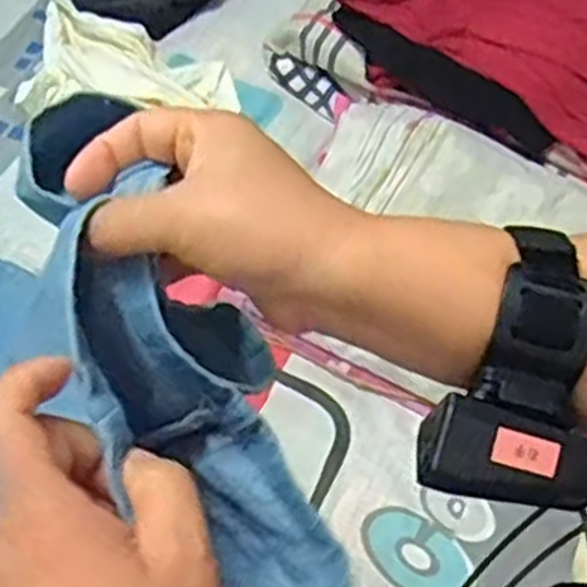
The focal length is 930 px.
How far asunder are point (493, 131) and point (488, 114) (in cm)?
2.1

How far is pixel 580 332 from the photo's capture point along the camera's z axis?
32.0 centimetres

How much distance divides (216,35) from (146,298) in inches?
42.37

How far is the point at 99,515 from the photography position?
11.80 inches

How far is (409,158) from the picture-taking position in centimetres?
103.9

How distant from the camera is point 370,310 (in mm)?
339

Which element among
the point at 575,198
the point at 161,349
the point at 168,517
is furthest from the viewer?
the point at 575,198

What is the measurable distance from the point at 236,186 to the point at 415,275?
0.073m

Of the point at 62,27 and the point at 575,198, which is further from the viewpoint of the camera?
the point at 62,27

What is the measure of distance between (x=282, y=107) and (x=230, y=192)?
3.177ft

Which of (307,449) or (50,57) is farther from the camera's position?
(50,57)

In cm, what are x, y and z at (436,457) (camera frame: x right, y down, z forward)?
(5.0, 5.8, 32.4)

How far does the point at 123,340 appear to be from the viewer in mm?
388

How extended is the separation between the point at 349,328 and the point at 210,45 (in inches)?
42.73

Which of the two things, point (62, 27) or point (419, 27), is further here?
point (62, 27)

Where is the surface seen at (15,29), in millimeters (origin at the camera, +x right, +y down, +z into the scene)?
(-421, -403, 1456)

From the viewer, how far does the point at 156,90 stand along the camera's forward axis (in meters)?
1.264

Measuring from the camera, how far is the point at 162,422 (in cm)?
41.5

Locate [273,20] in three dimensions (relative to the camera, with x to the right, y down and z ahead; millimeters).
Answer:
(-28, -407, 1389)

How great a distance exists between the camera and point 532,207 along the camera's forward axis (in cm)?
101.1

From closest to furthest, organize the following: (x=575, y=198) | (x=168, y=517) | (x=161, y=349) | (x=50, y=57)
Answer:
(x=168, y=517) < (x=161, y=349) < (x=575, y=198) < (x=50, y=57)

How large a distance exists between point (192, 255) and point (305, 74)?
37.56 inches

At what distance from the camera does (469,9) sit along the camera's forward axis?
1057 mm
